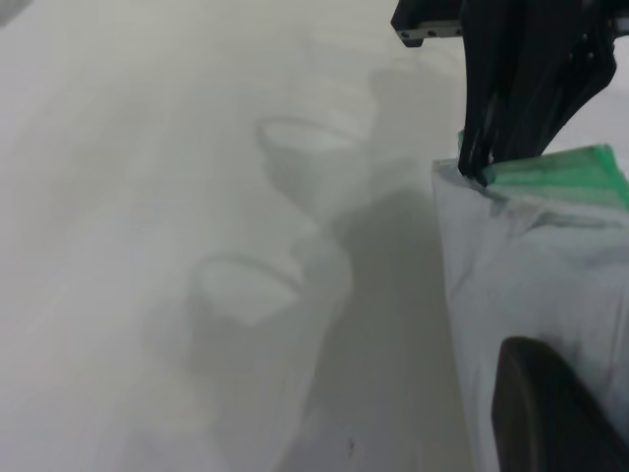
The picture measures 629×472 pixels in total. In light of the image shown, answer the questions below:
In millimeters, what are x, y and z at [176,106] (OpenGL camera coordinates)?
(-92, 87, -386)

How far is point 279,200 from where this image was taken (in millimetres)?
359

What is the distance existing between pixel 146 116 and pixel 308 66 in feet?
0.46

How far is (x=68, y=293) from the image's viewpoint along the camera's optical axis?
282 mm

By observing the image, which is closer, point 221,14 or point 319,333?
point 319,333

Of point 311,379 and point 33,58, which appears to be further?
point 33,58

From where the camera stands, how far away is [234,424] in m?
0.26

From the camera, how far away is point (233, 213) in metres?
0.34

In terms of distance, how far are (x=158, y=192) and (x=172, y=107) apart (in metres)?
0.07

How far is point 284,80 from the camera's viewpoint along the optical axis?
43.6 cm

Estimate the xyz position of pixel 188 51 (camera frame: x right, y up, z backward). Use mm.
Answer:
(-94, 135, -427)

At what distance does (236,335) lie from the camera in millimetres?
291

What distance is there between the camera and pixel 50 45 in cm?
38.9

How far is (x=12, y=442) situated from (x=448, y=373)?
199 mm

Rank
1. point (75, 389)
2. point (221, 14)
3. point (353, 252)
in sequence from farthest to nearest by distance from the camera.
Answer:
point (221, 14), point (353, 252), point (75, 389)

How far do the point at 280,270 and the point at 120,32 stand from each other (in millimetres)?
220

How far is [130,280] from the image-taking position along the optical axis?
295 millimetres

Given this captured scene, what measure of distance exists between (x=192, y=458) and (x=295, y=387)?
2.23 inches

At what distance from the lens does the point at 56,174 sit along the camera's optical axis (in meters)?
0.33

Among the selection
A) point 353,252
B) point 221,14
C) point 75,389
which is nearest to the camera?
point 75,389

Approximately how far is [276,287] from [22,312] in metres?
0.12

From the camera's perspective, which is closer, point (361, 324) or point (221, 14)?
point (361, 324)

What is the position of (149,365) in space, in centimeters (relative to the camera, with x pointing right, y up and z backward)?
(-7.6, -5.4, -27.0)
